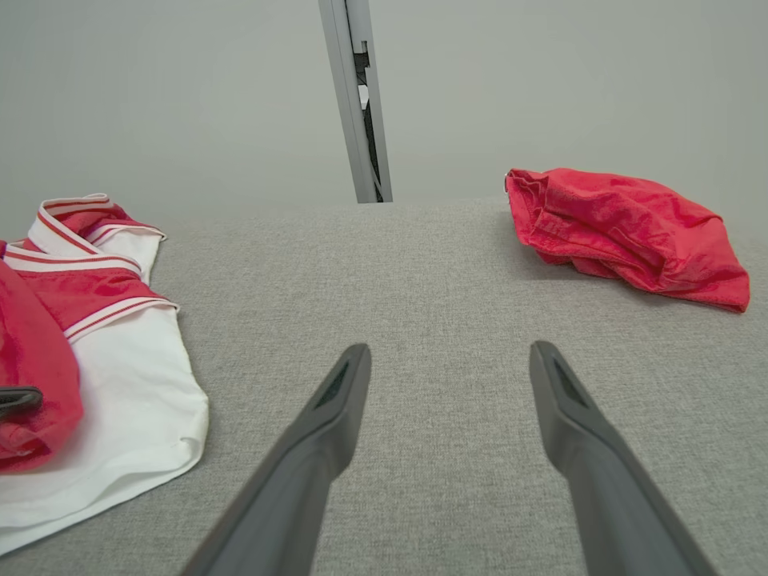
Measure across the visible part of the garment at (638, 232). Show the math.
Actual size ≈ 16.0 cm
Opposite edges: (508, 195), (738, 261)
Apparent size = √((738 − 508)² + (261 − 195)²) = 239 px
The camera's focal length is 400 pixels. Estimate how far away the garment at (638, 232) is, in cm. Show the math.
Depth = focal length × actual size / apparent size = 400 × 16.0 / 239 = 26.8 cm
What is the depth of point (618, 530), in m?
0.060
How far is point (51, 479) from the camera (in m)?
0.172
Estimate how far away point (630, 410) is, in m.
0.195
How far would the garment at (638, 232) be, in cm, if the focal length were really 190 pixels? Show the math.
Depth = focal length × actual size / apparent size = 190 × 16.0 / 239 = 12.7 cm
